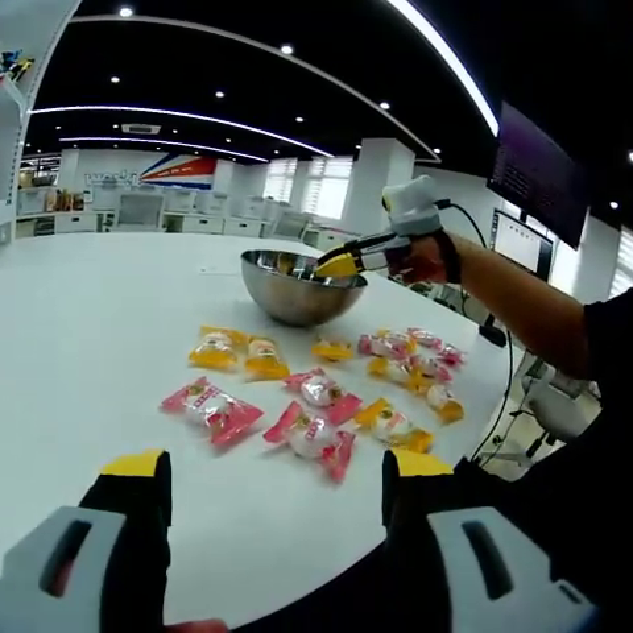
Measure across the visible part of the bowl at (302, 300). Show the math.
True size: about 15.4 cm
Edges: (244, 279), (354, 302)
Apparent size = sqrt((354 - 244)^2 + (302 - 279)^2) = 112 px
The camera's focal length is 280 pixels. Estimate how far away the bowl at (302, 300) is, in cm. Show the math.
Distance = focal length * true size / apparent size = 280 * 15.4 / 112 = 38.5 cm
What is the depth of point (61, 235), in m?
0.78
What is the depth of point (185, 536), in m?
0.12
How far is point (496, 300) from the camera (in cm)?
28.4
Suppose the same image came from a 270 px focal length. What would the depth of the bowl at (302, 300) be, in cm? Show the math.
Distance = focal length * true size / apparent size = 270 * 15.4 / 112 = 37.1 cm
